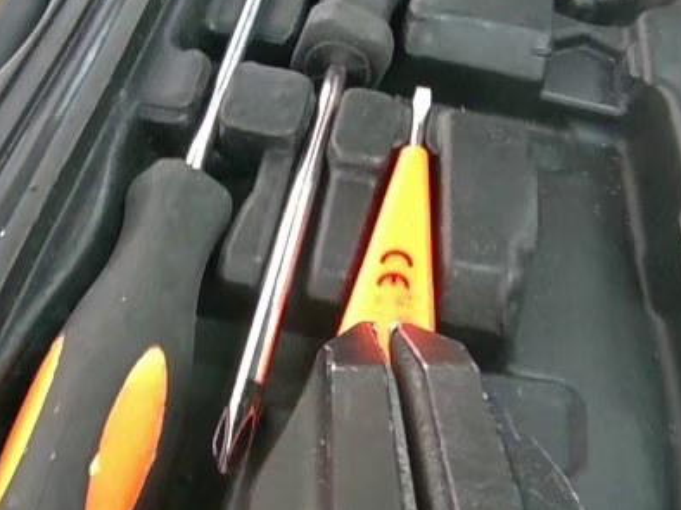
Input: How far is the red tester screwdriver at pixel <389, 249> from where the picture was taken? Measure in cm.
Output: 12.2 centimetres
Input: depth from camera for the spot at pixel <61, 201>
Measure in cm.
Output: 11.6 centimetres
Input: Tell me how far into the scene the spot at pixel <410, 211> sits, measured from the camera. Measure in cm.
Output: 12.8 centimetres
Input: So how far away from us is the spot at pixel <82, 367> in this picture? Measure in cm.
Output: 9.7 centimetres
